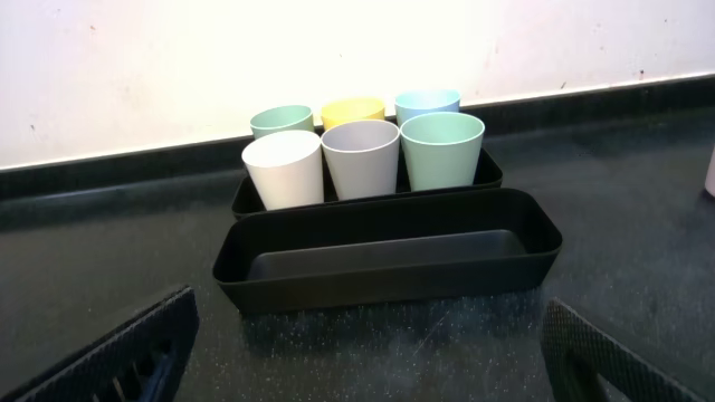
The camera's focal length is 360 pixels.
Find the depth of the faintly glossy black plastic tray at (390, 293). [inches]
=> 11.0 in.
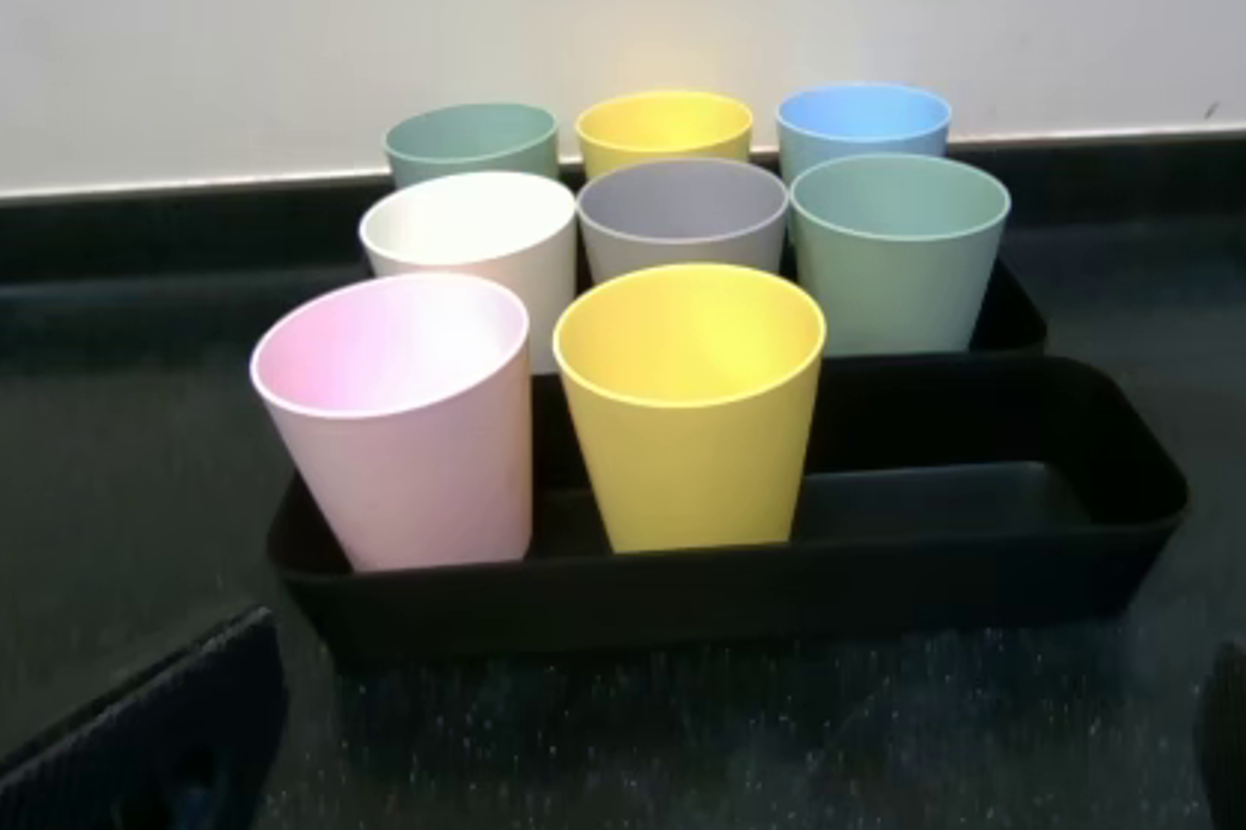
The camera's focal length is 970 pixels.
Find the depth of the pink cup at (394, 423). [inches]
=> 9.6 in.
